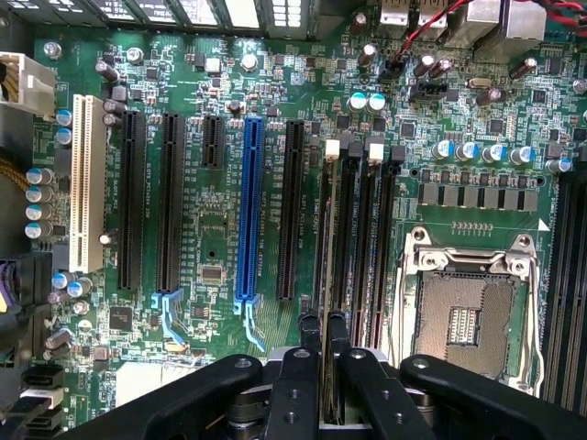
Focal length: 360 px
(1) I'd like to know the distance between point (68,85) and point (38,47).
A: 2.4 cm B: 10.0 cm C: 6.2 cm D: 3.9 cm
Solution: A
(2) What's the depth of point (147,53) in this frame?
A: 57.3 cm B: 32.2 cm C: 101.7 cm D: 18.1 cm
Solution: D
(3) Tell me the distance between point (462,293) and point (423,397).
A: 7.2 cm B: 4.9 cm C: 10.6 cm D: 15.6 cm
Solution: C
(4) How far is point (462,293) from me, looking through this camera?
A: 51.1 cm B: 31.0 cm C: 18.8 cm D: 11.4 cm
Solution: C
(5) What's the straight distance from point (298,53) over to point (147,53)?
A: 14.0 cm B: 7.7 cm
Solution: B
